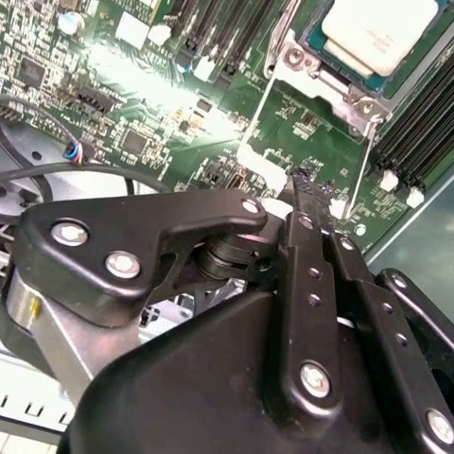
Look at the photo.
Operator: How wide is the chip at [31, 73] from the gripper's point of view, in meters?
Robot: 0.011 m
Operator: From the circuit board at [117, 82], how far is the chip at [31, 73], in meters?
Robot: 0.043 m
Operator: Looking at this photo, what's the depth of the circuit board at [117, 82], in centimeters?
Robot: 19.2 cm
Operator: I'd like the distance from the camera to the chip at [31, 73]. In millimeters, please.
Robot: 188 mm
